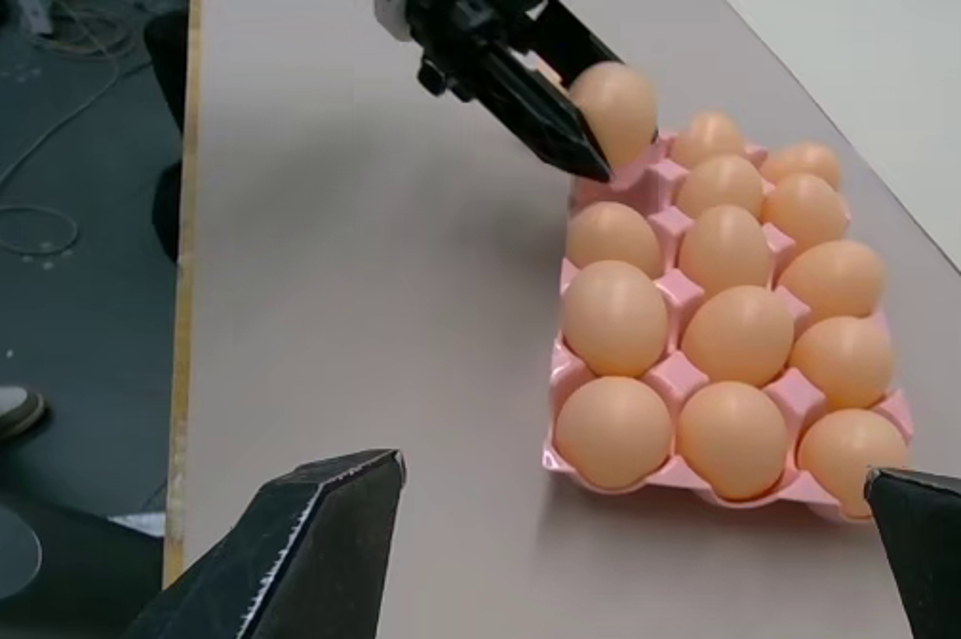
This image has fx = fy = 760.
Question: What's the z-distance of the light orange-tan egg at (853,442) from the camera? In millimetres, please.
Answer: 259 millimetres

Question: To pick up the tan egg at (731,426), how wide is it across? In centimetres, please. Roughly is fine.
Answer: 4 centimetres

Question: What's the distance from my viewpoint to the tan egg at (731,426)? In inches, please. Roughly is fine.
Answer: 10 inches

